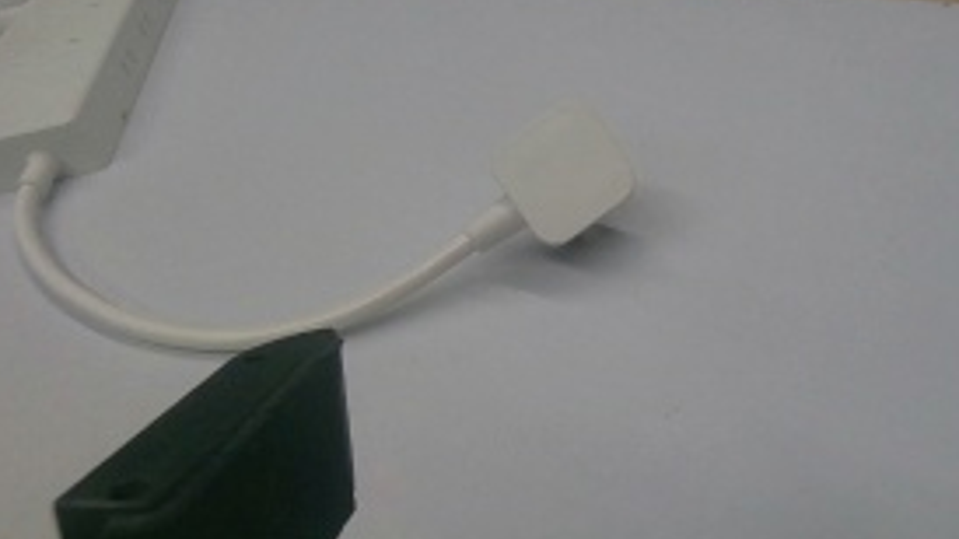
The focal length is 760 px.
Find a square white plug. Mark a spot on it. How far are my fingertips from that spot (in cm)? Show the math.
Where the fingertips would meet: at (646, 358), depth ≈ 11.2 cm
Square white plug: at (561, 173), depth ≈ 23.9 cm
Ahead = object depth - fingertip depth = 23.9 - 11.2 = 12.7 cm
Right of the fingertips ≈ -1.7 cm
Down from the fingertips ≈ -5.1 cm
Distance = √(ahead² + right² + down²) = √(12.7² + (-1.7)² + (-5.1)²) = 13.8 cm
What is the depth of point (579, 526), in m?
0.189
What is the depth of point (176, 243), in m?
0.287
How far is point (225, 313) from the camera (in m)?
0.257
